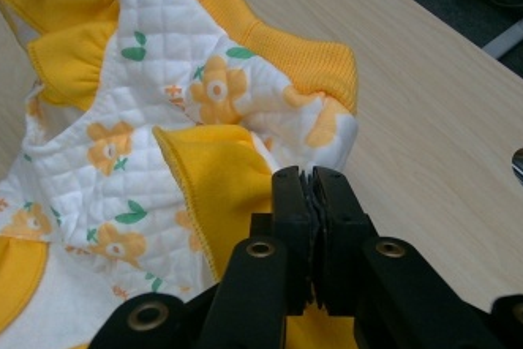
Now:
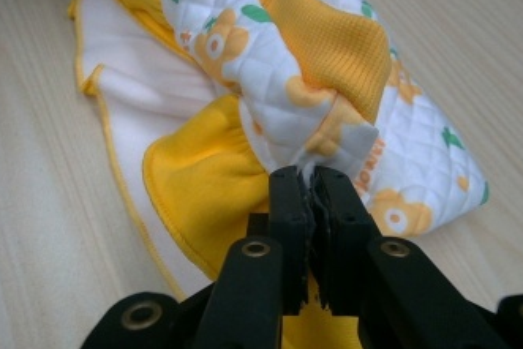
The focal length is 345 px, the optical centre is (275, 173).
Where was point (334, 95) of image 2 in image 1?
moved
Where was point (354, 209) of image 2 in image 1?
on the gripper
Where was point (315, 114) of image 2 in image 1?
moved
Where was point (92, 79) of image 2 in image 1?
out of view
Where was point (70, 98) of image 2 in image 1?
out of view
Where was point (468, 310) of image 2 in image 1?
on the gripper
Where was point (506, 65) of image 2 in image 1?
hidden
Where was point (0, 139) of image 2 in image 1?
out of view
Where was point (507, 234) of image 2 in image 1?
out of view
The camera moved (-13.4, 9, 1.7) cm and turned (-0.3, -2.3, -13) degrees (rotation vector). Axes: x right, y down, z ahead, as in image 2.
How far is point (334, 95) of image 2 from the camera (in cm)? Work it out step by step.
Match in image 1: it moved, so can't triangulate
Estimated depth ≈ 9.3 cm
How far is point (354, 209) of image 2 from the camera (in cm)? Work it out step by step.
Match in image 1: it moves with the camera, so can't triangulate
Estimated depth ≈ 7.8 cm
